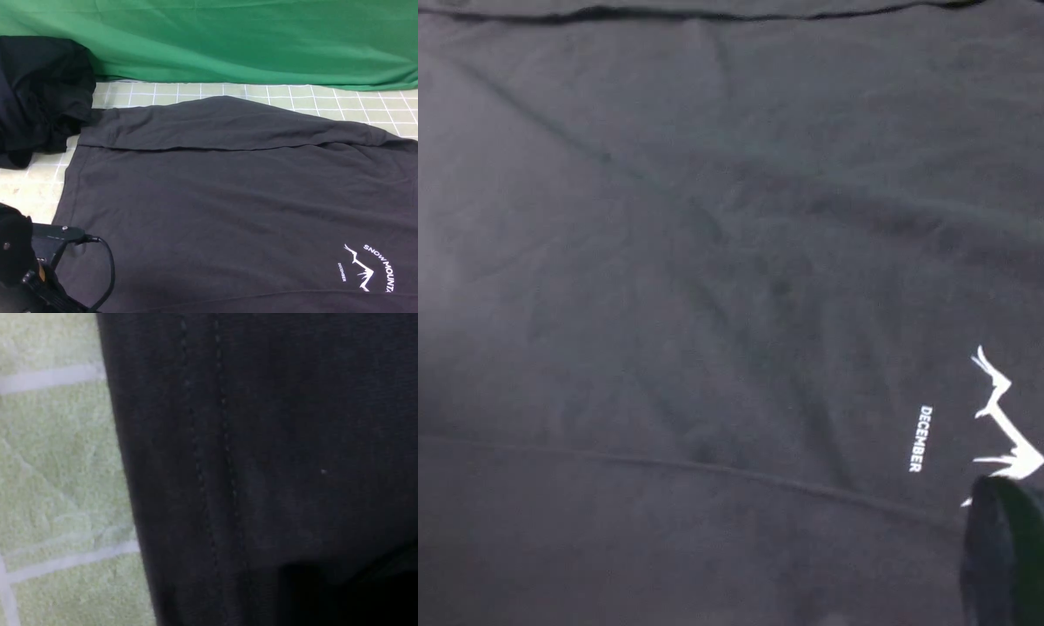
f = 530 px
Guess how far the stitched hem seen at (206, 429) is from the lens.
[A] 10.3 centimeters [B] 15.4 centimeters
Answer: A
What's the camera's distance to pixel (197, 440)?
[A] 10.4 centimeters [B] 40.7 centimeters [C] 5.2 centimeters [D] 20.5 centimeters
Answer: A
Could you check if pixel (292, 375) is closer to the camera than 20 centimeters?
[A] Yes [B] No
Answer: A
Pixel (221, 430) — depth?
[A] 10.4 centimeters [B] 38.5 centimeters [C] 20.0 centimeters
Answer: A
